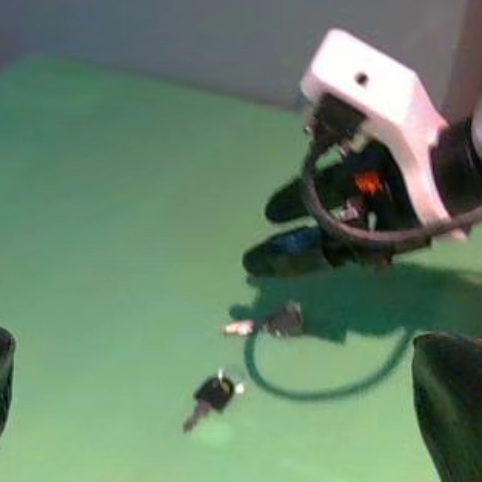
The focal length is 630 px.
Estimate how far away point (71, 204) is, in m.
0.525
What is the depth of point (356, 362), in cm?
38.9
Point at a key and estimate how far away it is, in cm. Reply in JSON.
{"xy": [214, 393], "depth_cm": 37.9}
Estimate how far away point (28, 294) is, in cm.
45.4
